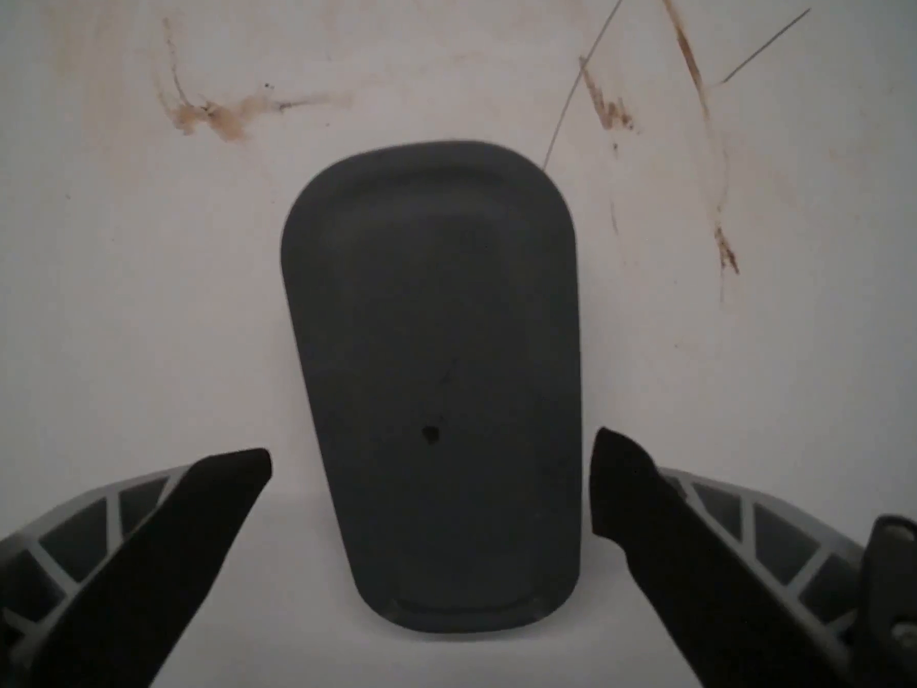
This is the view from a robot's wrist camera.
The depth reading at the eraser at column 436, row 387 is 10 centimeters.
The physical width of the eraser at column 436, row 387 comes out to 6 centimeters.
